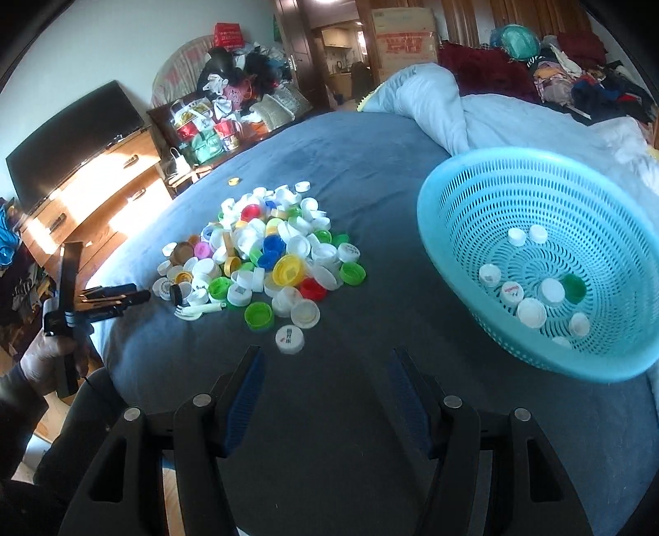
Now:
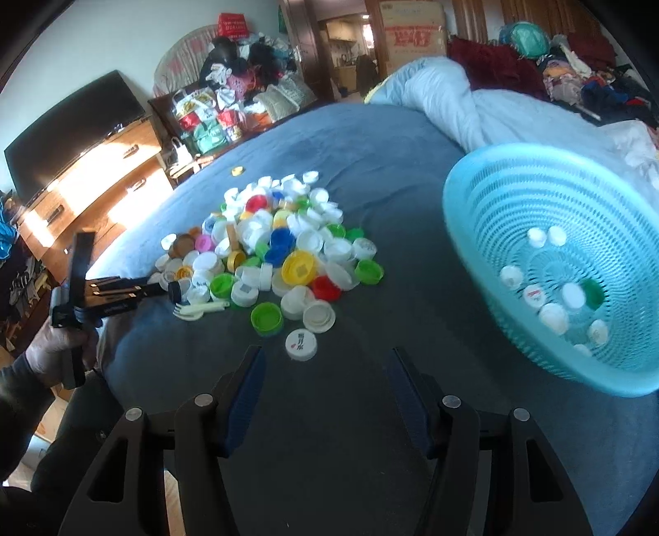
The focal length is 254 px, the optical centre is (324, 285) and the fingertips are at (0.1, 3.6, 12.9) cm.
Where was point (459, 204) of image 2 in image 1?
[434, 208]
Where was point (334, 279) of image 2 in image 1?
[320, 280]
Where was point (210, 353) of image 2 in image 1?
[208, 350]
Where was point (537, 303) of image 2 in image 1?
[515, 298]
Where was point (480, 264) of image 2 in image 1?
[451, 265]
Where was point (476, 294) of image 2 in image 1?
[452, 292]
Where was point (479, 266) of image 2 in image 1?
[450, 267]
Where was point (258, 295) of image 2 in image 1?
[252, 296]
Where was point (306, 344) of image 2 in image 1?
[294, 338]
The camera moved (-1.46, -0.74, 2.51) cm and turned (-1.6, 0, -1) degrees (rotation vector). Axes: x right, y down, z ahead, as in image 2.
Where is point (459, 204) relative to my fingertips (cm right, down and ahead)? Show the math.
In image 1: (434, 208)
Lens distortion: too large to triangulate
Estimated depth: about 20.2 cm
Right of the camera: about 12.5 cm
Down from the camera: about -7.5 cm
From the fingertips = (right, down, depth) - fingertips = (12.5, -7.5, 20.2) - (0.1, 3.6, 12.9) = (12.4, -11.1, 7.3) cm
If I closed now, would that point be between the fingertips? no
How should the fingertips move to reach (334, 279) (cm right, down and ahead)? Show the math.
In image 1: (320, 280)
Lens distortion: small
With the camera's turn undone = (320, 280) rotated by (1.6, 0, 1) degrees = (320, 273)
Disparity in x = 320 - 334 = -14 px
Pixels from centre = 320 - 324 = -4 px
Depth = (focal length * move right - pixels from centre * move ahead) / disparity = (254 * (-1.46) - (-4) * 2.51) / (-14) = (-370.84 - (-10.04)) / (-14) = -360.8 / (-14) = 25.8 cm
Right of the camera = (x - centre x) * depth / focal length = (334 - 324) * 25.8 / 254 = 1.0 cm
Down from the camera = (y - centre y) * depth / focal length = (279 - 285) * 25.8 / 254 = -0.6 cm
From the fingertips = (right, down, depth) - fingertips = (1.0, -0.6, 25.8) - (0.1, 3.6, 12.9) = (0.9, -4.2, 12.9) cm
If I closed now, would that point be between the fingertips? no
